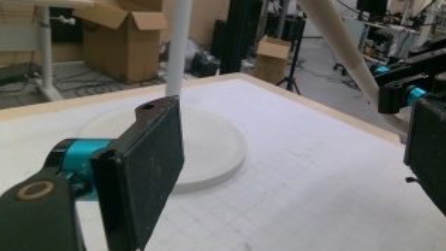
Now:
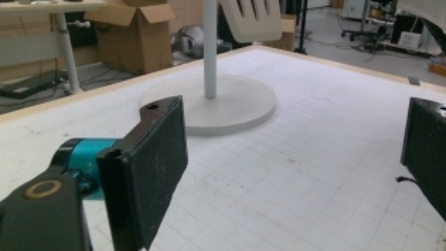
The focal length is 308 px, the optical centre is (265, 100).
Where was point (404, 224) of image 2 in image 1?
out of view
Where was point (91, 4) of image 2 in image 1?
[75, 2]
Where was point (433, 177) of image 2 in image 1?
on the gripper
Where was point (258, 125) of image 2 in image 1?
[217, 185]
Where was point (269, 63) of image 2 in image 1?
[250, 98]
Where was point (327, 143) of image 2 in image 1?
[298, 223]
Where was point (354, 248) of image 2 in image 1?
out of view
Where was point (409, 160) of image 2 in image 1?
on the gripper
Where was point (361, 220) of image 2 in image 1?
out of view
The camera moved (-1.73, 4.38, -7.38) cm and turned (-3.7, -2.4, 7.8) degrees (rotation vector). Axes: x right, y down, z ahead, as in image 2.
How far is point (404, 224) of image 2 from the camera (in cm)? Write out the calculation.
Match in image 1: out of view, so can't triangulate
Depth by eye: about 27.6 cm
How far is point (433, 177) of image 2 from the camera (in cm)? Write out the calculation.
Match in image 1: it moves with the camera, so can't triangulate
Depth by eye: about 8.6 cm
